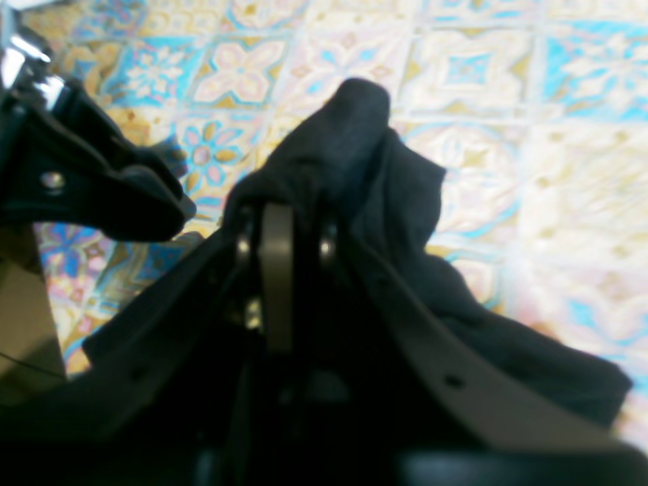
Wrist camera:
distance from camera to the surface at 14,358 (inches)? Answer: 42.6 inches.
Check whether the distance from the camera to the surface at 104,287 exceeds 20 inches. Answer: No.
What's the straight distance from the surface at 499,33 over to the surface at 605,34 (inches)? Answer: 2.5 inches.
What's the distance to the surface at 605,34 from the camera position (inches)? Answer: 10.2 inches.
